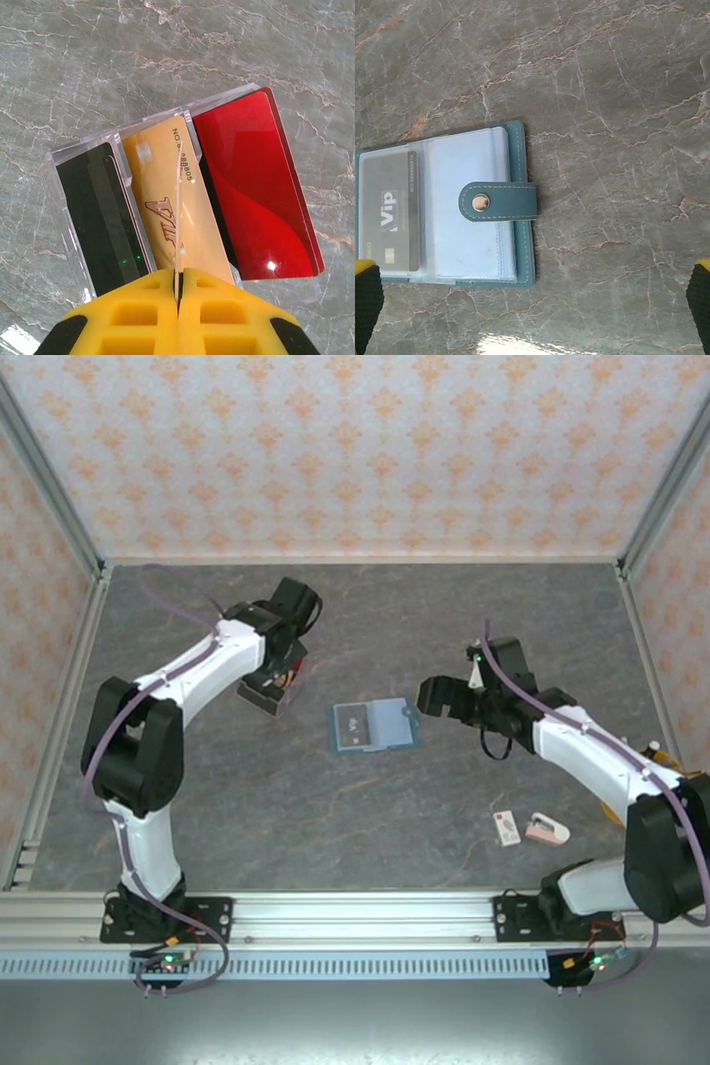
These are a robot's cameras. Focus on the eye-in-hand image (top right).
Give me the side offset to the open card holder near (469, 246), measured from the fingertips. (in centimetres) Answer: 4.2 cm left
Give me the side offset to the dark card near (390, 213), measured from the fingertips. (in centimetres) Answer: 10.6 cm left
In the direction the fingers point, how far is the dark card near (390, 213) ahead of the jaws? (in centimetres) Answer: about 12.8 cm
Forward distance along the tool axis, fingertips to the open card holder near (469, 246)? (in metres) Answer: about 0.093 m
